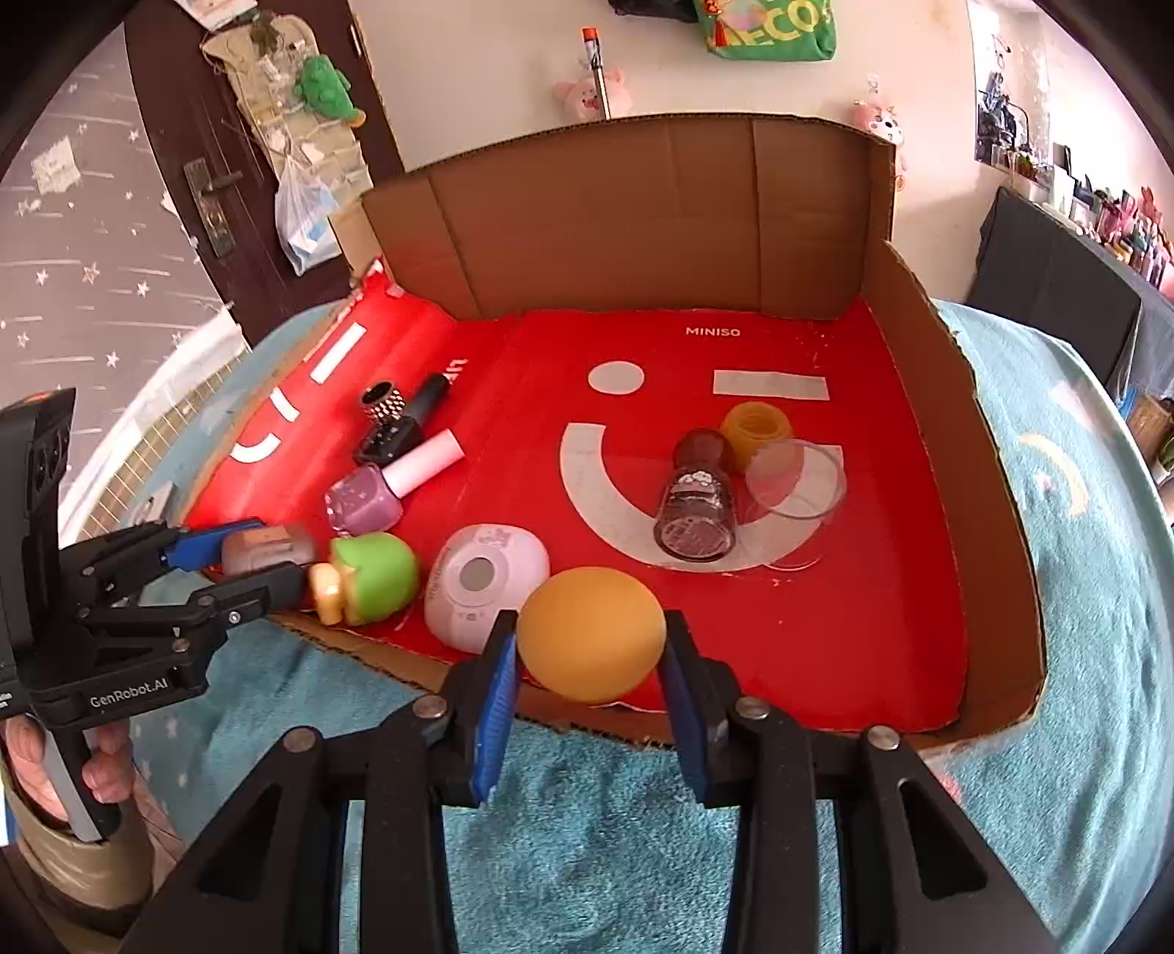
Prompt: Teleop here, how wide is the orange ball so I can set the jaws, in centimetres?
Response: About 3.6 cm, judging by the image.

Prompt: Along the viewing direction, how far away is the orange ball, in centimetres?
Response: 10.0 cm.

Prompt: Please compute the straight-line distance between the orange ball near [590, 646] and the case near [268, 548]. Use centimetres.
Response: I'd say 15.3 cm.

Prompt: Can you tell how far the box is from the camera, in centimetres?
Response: Estimated at 23.3 cm.

